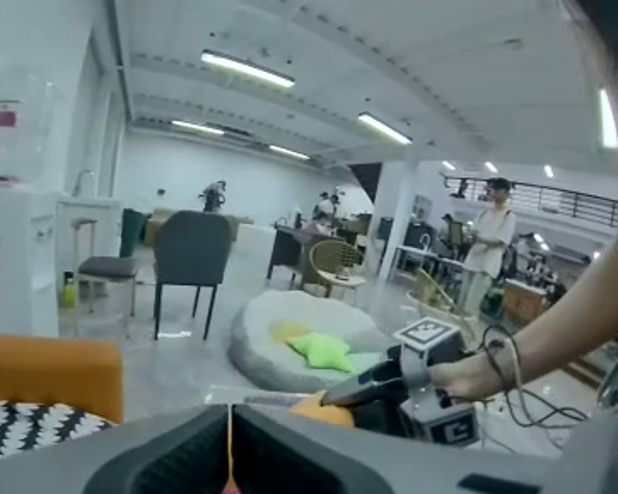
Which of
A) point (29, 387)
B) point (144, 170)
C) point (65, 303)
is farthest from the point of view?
point (144, 170)

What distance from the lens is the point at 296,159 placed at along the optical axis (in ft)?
18.042

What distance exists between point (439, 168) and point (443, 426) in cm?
642.8

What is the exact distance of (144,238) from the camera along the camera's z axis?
3.631 meters

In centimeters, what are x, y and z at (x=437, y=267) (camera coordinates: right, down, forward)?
(248.0, 34.8, 500.4)

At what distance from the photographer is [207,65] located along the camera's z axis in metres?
3.256

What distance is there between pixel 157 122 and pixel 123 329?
4.611 meters

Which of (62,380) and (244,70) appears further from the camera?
(244,70)

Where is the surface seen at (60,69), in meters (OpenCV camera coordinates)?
(-1.499, -1.283, 1.021)

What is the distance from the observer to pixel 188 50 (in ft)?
9.268

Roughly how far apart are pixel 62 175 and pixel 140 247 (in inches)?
87.06

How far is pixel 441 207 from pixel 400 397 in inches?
243.21

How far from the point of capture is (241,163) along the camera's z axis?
498.0 cm

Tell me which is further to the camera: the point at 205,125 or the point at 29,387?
the point at 205,125

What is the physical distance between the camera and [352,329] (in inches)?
69.51

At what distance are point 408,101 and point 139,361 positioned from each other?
4486 mm

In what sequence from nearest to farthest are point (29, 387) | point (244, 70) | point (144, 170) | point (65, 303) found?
1. point (29, 387)
2. point (65, 303)
3. point (244, 70)
4. point (144, 170)

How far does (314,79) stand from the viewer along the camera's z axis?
353.7cm

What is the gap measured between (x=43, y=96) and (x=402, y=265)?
5.892 metres

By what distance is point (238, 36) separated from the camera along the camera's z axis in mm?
2608

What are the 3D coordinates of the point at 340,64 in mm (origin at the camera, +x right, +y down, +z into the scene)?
(517, -2304, 3077)

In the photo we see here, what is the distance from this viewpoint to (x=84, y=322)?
1.171m
